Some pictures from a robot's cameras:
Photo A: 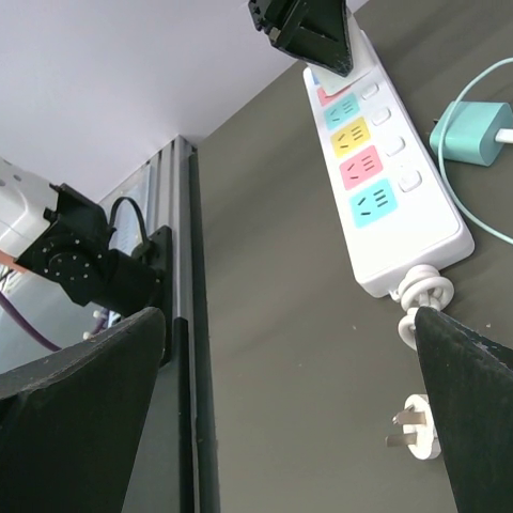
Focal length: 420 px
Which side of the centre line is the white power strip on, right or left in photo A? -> right
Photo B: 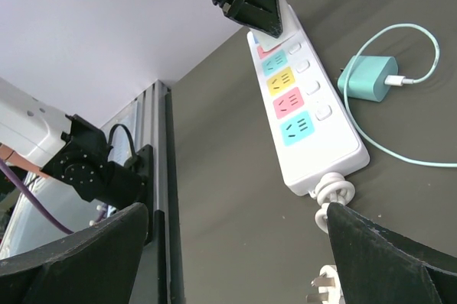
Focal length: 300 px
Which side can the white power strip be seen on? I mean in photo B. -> right
